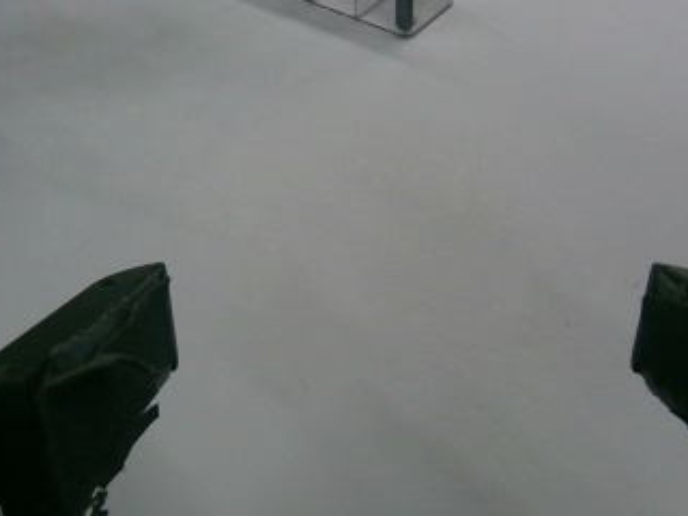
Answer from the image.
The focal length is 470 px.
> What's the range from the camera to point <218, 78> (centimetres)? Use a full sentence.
In this image, the depth of point <218, 78> is roughly 29.1 centimeters.
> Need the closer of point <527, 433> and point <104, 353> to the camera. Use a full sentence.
Of point <527, 433> and point <104, 353>, nearest the camera position is point <104, 353>.
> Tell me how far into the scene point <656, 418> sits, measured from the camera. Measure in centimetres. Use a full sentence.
As far as I can tell, point <656, 418> is 16.2 centimeters from the camera.
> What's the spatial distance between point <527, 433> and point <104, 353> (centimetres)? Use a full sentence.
The actual distance between point <527, 433> and point <104, 353> is close to 14.5 centimeters.
